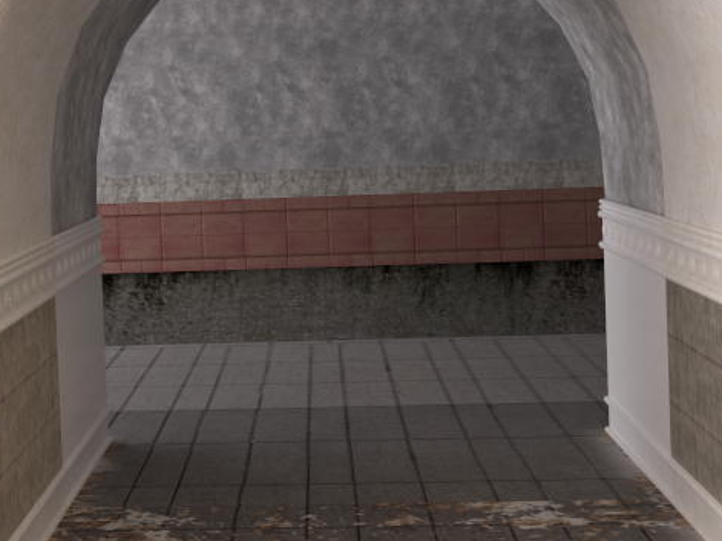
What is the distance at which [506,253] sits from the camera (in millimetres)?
13015

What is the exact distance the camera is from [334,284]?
13106 mm

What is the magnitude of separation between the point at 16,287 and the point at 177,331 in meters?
7.91

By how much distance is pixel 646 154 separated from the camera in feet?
20.8

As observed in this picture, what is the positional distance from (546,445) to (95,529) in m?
2.49

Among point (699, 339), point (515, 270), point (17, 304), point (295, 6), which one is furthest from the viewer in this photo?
point (515, 270)

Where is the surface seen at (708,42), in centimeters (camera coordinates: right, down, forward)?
(123, -82, 497)

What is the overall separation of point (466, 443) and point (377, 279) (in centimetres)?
593

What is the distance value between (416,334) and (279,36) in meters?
3.13

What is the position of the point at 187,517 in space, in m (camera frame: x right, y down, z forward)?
(-0.76, 1.07, 6.00)

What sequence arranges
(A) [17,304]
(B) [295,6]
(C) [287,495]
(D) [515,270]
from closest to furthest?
(A) [17,304], (C) [287,495], (B) [295,6], (D) [515,270]

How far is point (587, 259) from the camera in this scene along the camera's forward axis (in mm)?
13143

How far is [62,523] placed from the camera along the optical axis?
592 centimetres

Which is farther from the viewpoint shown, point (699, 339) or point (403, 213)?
point (403, 213)

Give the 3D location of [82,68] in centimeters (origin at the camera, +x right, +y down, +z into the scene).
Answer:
(-131, -95, 629)

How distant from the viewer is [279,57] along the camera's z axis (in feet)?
41.1

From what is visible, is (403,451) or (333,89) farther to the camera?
(333,89)

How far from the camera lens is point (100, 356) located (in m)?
7.22

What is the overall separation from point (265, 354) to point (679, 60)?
203 inches

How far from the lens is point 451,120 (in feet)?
42.0

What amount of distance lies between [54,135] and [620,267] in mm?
2904

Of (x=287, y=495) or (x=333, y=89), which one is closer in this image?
(x=287, y=495)

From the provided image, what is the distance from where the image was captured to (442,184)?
12.9 m
